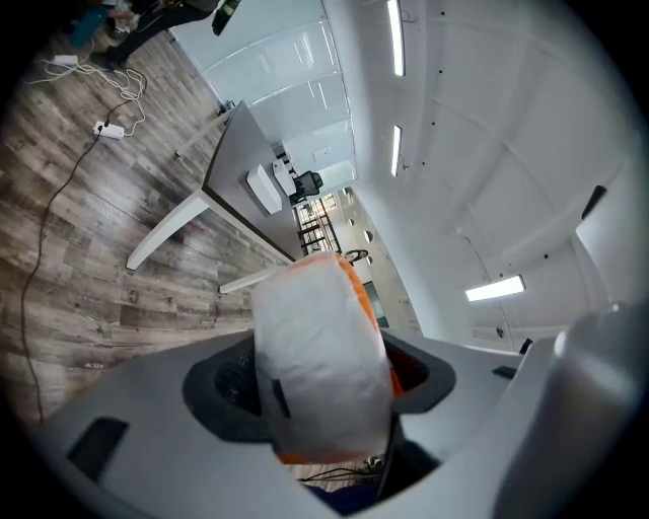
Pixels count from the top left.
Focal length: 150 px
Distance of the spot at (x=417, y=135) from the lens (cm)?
The camera is 243.5 cm from the spot at (x=417, y=135).
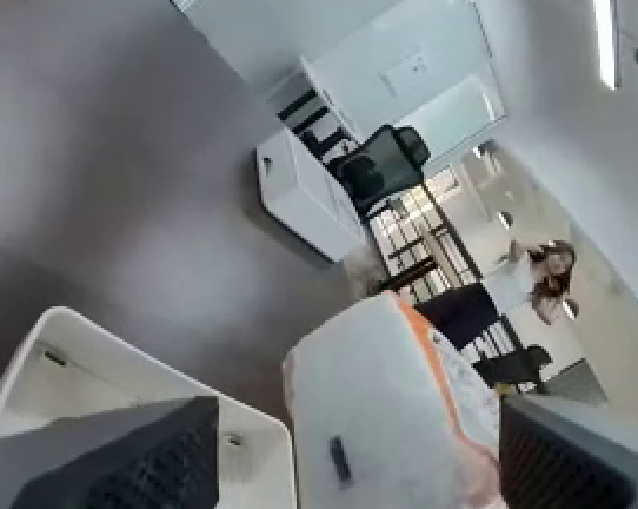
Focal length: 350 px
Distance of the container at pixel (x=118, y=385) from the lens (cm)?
The camera is 23.4 cm from the container at pixel (x=118, y=385).
